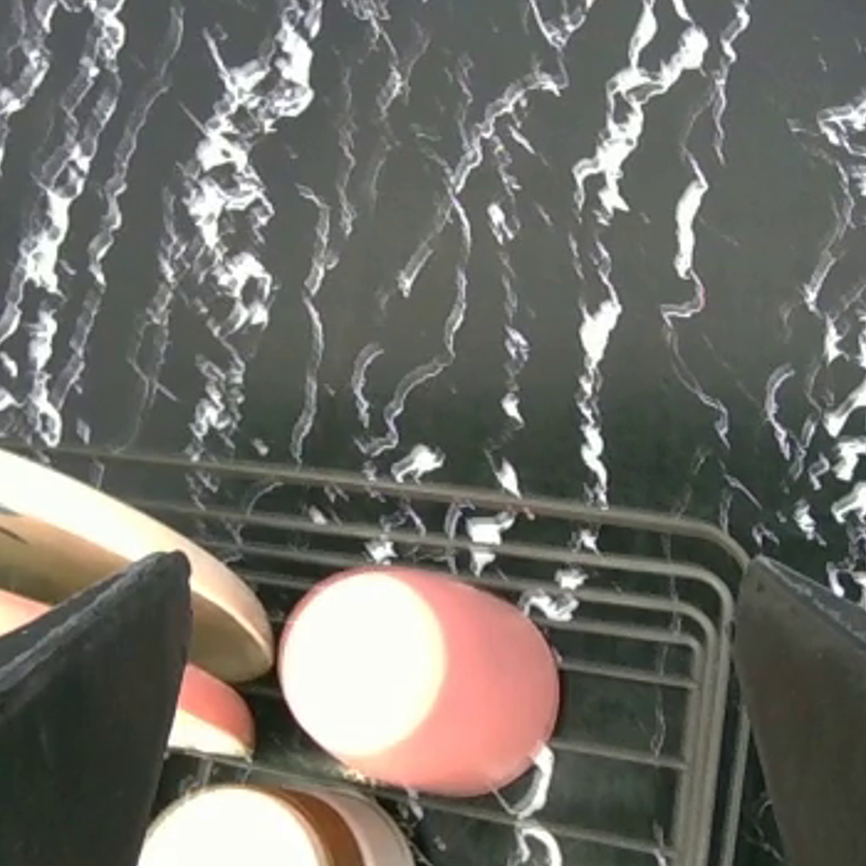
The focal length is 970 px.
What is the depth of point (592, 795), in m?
0.377
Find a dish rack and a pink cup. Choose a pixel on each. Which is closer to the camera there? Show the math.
Dish rack: pixel (597, 862), depth ≈ 36.9 cm
Pink cup: pixel (416, 676), depth ≈ 27.6 cm
Comparison: 27.6 < 36.9
Closer: pink cup
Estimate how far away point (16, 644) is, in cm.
10.7
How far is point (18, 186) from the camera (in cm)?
57.2
